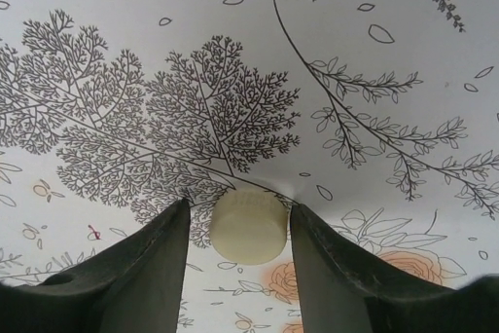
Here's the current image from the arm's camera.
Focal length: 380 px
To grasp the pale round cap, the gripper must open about 2.8cm.
